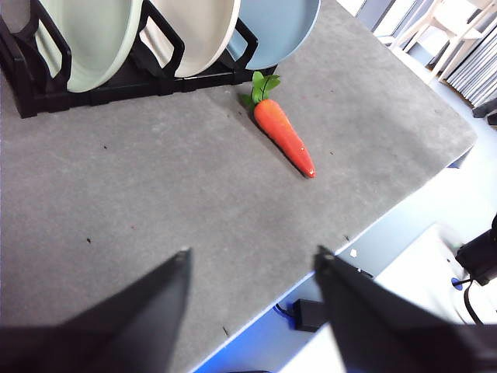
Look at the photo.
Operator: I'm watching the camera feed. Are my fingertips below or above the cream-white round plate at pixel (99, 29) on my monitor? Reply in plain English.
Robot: The fingertips appear below the cream-white round plate at pixel (99, 29) in the camera image.
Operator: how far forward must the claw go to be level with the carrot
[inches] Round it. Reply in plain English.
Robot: Along the gripper's pointing direction, the carrot lies ahead of the fingertips by 16 in.
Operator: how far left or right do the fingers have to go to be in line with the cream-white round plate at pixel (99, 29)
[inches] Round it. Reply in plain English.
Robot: The side offset from the fingertips to the cream-white round plate at pixel (99, 29) works out to 7 in to the left.
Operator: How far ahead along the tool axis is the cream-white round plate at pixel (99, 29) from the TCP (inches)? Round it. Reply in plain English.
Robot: The fingertips would draw even with the cream-white round plate at pixel (99, 29) after a forward move of 13 in.
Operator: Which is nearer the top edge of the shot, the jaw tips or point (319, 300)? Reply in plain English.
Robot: The jaw tips are nearer the top of the shot than point (319, 300).
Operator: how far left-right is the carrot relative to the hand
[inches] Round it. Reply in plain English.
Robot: The off-center distance of the carrot from the gripper centerline is 1 in to the right.
